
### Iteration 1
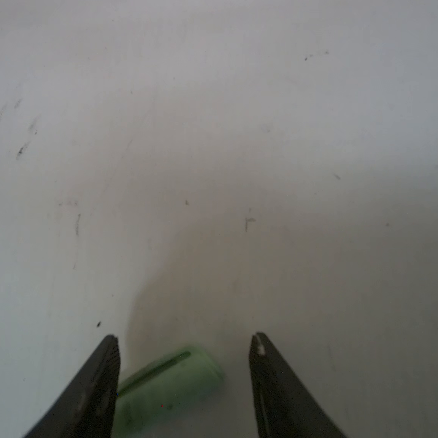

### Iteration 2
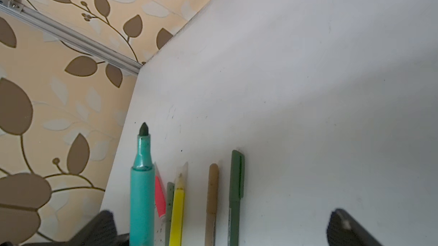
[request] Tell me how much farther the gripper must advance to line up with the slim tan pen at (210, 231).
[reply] 5.3 inches
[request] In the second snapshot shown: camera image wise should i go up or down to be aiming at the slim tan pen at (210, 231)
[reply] down
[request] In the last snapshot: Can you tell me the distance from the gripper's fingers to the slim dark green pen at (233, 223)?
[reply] 8.1 inches
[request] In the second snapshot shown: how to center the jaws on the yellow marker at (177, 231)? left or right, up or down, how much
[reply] 2.4 inches to the left; 9.5 inches down
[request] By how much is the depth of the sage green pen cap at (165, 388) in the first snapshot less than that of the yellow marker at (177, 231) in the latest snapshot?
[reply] 9.9 inches
